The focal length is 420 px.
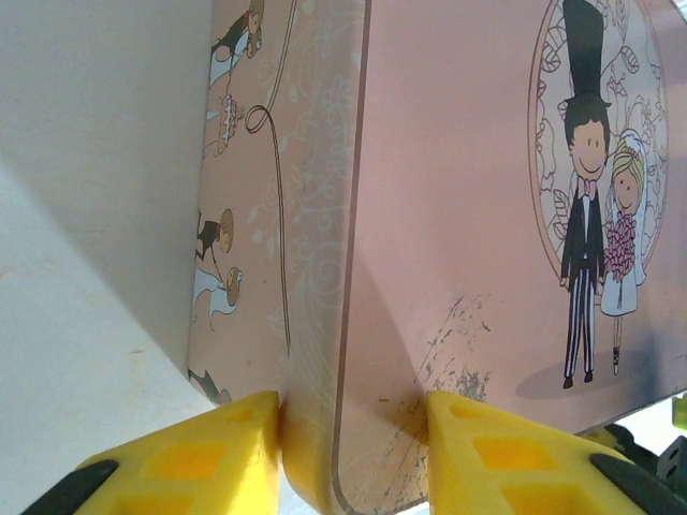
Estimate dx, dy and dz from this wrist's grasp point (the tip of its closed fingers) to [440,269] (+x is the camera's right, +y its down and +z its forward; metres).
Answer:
(0.021, -0.032, 0.003)

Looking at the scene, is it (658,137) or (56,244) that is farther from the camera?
(658,137)

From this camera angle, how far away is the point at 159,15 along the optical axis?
0.434 ft

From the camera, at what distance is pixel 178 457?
7.0cm

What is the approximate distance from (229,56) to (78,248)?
7.3cm

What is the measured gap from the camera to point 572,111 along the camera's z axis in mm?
129

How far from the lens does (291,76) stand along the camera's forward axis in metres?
0.09

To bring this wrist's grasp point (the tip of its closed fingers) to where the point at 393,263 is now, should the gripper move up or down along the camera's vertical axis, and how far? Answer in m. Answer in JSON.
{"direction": "up", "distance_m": 0.034}

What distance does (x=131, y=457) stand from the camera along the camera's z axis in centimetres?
6.5

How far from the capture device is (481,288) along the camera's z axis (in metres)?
0.11

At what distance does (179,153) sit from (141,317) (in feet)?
0.18

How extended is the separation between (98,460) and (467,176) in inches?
3.60

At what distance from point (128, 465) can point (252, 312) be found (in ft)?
0.16

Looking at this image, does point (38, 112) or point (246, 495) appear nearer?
point (246, 495)

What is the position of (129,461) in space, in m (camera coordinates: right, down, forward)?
(-0.033, 0.031, 0.063)

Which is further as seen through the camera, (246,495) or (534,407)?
(534,407)

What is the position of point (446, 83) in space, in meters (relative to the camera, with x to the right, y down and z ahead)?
(0.023, -0.039, 0.094)

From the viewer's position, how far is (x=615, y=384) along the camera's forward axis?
6.33 inches

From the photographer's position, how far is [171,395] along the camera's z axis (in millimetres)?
141

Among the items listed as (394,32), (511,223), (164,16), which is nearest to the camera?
(394,32)

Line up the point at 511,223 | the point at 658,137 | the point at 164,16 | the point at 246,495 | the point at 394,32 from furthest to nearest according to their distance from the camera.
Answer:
the point at 658,137, the point at 164,16, the point at 511,223, the point at 394,32, the point at 246,495

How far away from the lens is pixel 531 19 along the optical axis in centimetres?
11.3

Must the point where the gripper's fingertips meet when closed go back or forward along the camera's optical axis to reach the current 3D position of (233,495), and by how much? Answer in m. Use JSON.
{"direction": "back", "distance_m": 0.037}

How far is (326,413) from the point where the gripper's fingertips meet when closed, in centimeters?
1.6

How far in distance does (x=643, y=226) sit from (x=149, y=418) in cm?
20.0

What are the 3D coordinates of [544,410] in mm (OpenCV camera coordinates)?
(62, 47, 129)

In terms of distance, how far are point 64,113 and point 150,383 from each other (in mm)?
86
